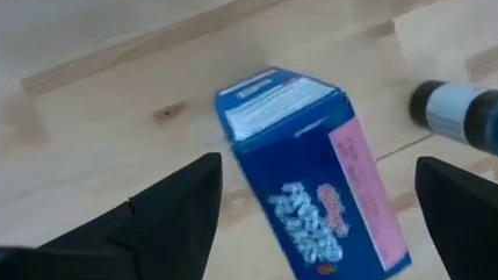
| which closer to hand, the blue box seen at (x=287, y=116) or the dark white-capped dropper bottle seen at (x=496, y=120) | the blue box |
